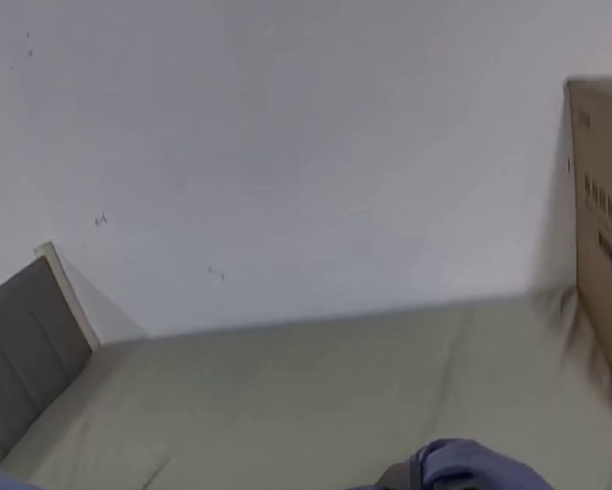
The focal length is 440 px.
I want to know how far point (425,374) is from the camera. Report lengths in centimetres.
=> 83.3 cm
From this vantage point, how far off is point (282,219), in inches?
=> 42.9 in
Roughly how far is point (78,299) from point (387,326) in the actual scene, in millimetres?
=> 1051 mm
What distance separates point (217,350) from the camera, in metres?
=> 1.168 m
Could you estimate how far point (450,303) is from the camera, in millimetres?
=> 1049 mm
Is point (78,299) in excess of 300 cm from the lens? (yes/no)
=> no
